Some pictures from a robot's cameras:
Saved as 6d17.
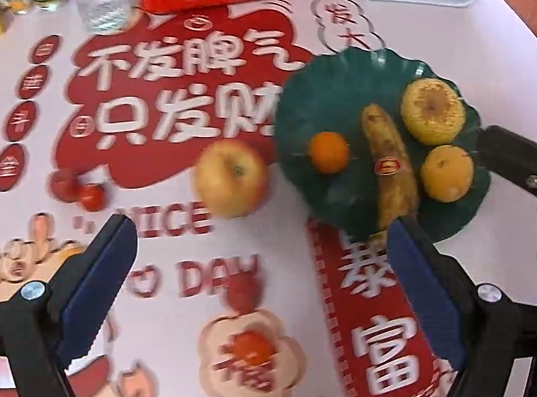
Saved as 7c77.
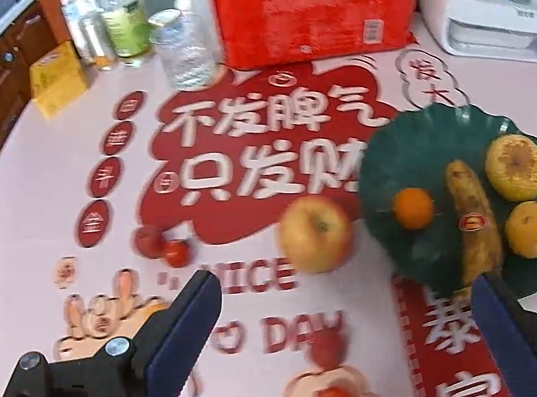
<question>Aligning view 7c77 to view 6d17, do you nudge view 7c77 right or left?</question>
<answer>left</answer>
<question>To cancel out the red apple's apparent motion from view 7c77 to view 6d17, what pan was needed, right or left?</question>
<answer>left</answer>
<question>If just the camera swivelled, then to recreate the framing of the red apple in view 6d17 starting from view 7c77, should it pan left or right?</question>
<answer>right</answer>
